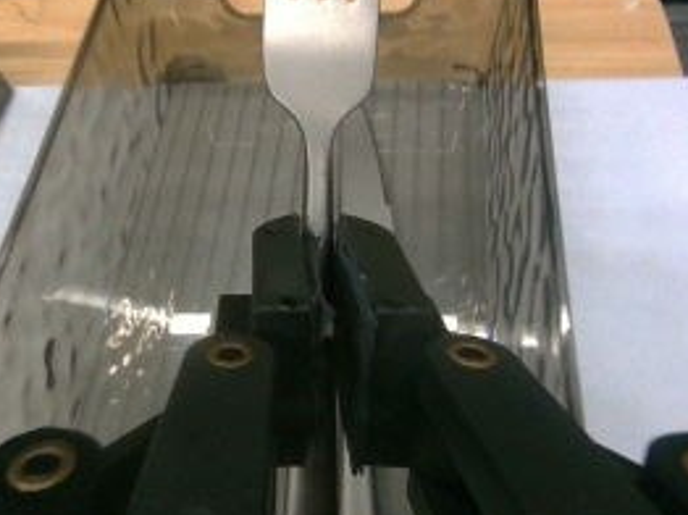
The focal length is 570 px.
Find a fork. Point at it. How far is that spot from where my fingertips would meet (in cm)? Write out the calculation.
Where the fingertips would meet: at (306, 269), depth ~ 11.2 cm
Fork: at (319, 22), depth ~ 10.0 cm
Ahead = object depth - fingertip depth = 10.0 - 11.2 = -1.2 cm
Right of the fingertips ~ 0.1 cm
Down from the fingertips ~ -4.4 cm
Total distance = sqrt(ahead**2 + right**2 + down**2) = sqrt((-1.2)**2 + 0.1**2 + (-4.4)**2) = 4.6 cm
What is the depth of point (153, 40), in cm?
25.9
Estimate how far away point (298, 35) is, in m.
0.10
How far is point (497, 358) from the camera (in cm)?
7.0
